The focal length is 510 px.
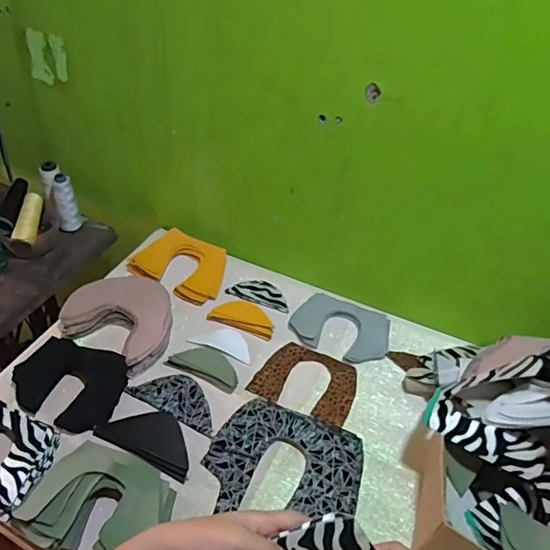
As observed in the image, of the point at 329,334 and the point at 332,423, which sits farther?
the point at 329,334

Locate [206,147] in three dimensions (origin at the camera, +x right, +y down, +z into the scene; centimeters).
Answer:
(-12.3, -20.3, 89.1)

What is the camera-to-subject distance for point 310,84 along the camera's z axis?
750 millimetres

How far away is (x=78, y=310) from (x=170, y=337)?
6.28 inches

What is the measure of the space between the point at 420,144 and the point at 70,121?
0.65 meters

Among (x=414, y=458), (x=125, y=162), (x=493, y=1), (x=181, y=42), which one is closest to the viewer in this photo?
(x=493, y=1)

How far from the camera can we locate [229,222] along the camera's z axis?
968mm

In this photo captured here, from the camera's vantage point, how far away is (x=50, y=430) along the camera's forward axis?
25.09 inches

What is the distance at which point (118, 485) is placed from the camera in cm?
58.2

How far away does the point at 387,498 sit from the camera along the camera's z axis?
0.65m

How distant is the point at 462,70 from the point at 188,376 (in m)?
0.52

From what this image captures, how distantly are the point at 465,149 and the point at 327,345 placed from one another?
32.6 cm

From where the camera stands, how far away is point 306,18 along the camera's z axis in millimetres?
706

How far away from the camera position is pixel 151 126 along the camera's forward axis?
35.84 inches

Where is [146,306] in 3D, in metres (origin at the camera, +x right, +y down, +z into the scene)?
(-0.216, 0.059, 0.828)

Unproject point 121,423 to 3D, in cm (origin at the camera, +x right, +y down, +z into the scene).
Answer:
(-22.0, 21.5, 68.5)

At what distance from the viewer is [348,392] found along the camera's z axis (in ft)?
2.52

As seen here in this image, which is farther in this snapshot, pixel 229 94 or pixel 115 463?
pixel 229 94

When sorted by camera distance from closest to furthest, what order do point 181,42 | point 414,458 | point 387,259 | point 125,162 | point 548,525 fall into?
point 548,525
point 414,458
point 181,42
point 387,259
point 125,162

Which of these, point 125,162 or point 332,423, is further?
point 125,162

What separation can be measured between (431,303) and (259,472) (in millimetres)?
408

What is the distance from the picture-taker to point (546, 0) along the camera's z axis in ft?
2.01

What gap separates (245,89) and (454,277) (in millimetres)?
418
